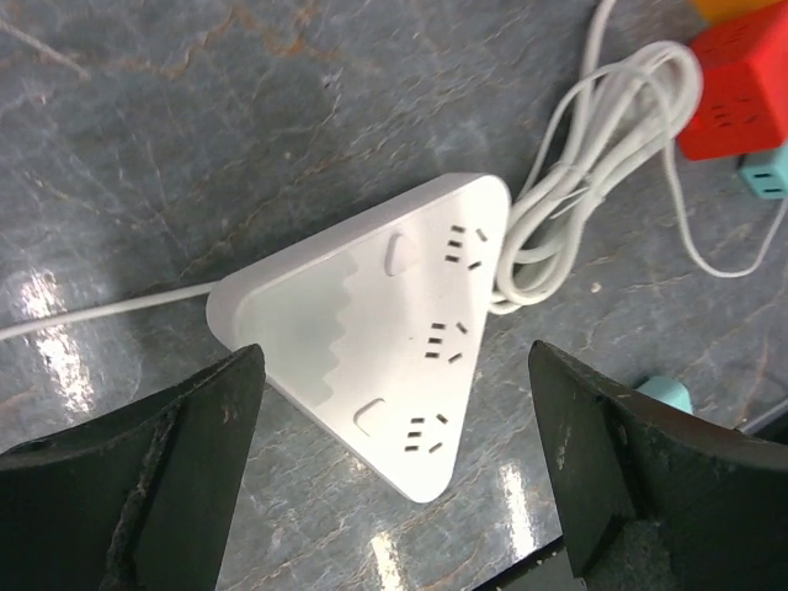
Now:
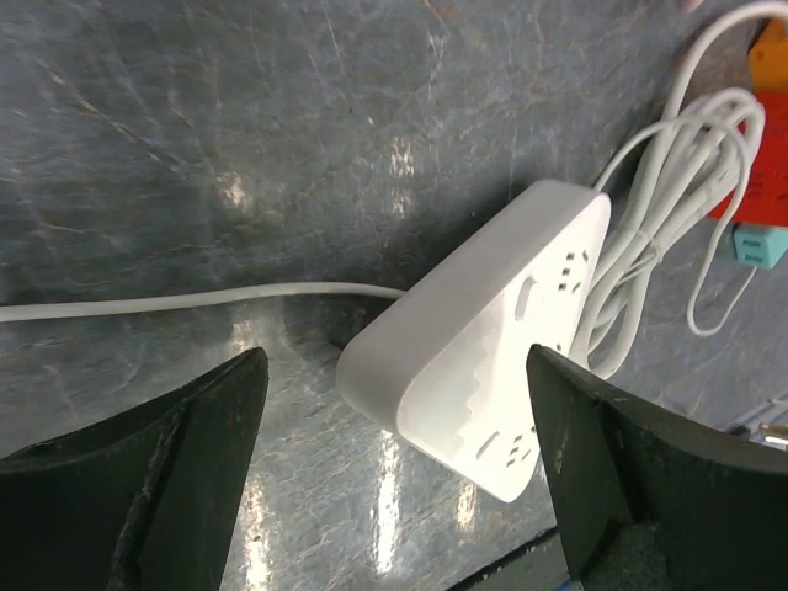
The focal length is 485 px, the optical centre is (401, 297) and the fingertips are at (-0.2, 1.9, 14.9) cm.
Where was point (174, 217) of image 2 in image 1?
[142, 262]
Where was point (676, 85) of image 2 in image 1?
[587, 49]
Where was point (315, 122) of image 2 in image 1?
[240, 167]
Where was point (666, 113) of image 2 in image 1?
[582, 75]
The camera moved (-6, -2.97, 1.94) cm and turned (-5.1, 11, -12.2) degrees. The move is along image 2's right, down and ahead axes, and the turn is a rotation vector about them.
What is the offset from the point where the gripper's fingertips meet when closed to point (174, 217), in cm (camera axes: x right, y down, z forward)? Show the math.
In image 1: (142, 262)
Lens distortion: small
Without the rotation = (142, 262) rotated by (5.1, -11, 12.2) degrees = (23, 137)
Disparity in x = 23 - 174 = -151 px
Pixels from centre = 23 - 401 = -378 px
Depth = (focal length * move right - pixels from centre * move ahead) / disparity = (485 * (-6) - (-378) * 1.94) / (-151) = (-2910 - (-733.32)) / (-151) = -2176.68 / (-151) = 14.4 cm
Right of the camera = (x - centre x) * depth / focal length = (174 - 401) * 14.4 / 485 = -6.7 cm
Down from the camera = (y - centre y) * depth / focal length = (217 - 297) * 14.4 / 485 = -2.4 cm
From the fingertips = (right, down, depth) - fingertips = (-6.7, -2.4, 14.4) - (-0.2, 1.9, 14.9) = (-6.5, -4.3, -0.5) cm
Would the fingertips close on that exact spot? no
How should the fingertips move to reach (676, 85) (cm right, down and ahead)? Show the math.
In image 1: (587, 49)
Lens distortion: small
Without the rotation = (587, 49) rotated by (5.1, -11, 12.2) degrees = (544, 46)
Disparity in x = 544 - 676 = -132 px
Pixels from centre = 544 - 401 = 143 px
Depth = (focal length * move right - pixels from centre * move ahead) / disparity = (485 * (-6) - 143 * 1.94) / (-132) = (-2910 - 277.42) / (-132) = -3187.42 / (-132) = 24.1 cm
Right of the camera ≈ 13.9 cm
Down from the camera ≈ -10.7 cm
From the fingertips = (right, down, depth) - fingertips = (13.9, -10.7, 24.1) - (-0.2, 1.9, 14.9) = (14.1, -12.6, 9.2) cm
Would the fingertips close on that exact spot? no
